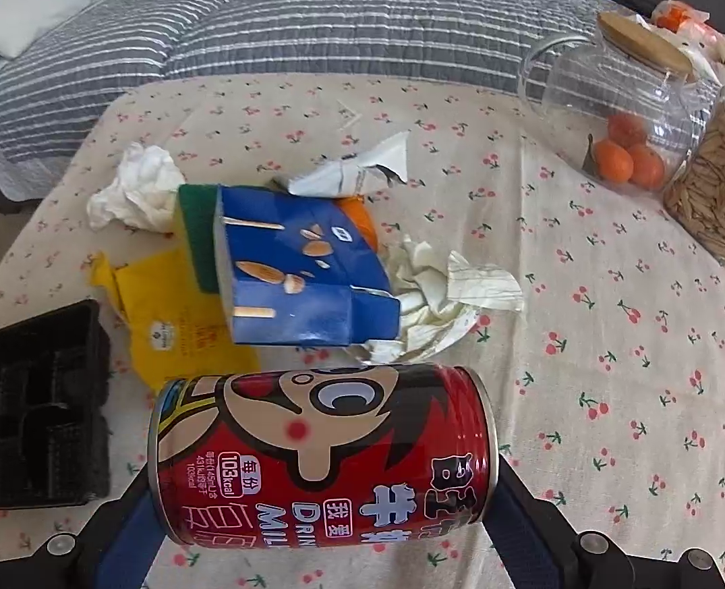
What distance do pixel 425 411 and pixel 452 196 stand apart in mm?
214

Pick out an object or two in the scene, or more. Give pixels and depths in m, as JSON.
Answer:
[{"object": "black plastic tray", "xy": [33, 412], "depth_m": 0.168}, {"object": "cherry-print cloth", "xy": [628, 412], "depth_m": 0.190}, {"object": "blue snack box", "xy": [298, 276], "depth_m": 0.156}, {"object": "crumpled tissue", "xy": [133, 185], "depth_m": 0.280}, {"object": "yellow wrapper", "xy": [177, 324], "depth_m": 0.216}]

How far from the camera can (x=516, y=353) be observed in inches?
8.21

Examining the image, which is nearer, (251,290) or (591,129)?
(251,290)

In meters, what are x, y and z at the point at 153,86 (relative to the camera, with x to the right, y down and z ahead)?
(-0.237, -0.254, 0.403)

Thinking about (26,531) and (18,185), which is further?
(18,185)

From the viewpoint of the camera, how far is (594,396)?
7.69 inches

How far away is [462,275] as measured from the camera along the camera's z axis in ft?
0.577

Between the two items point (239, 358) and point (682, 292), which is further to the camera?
point (682, 292)

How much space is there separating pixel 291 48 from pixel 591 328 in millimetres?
399

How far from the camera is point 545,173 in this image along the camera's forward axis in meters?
0.295

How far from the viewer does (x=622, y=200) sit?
28.4 cm

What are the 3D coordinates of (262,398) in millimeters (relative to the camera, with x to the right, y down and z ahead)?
(-24, 25, 97)

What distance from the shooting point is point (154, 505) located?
3.21 inches

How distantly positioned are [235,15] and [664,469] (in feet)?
1.973

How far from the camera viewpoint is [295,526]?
85 millimetres

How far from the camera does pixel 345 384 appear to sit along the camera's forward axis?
0.103 metres

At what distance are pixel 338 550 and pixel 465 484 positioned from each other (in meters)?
0.103
